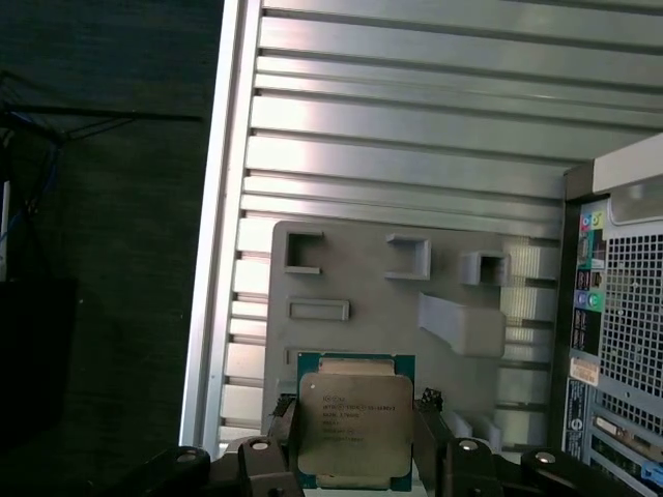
How far would I have to move to get from the grey tray at 352,269 to the slatted metal table at 414,124 in a straight line? Answer in centimetres.
Answer:
15.3 centimeters
What distance separates the open computer case at 622,312 from the camera? Answer in centimetres.
Answer:
31.3 centimeters
Is the slatted metal table at 414,124 less than 30 centimeters from the camera? Answer yes or no.
Answer:
no
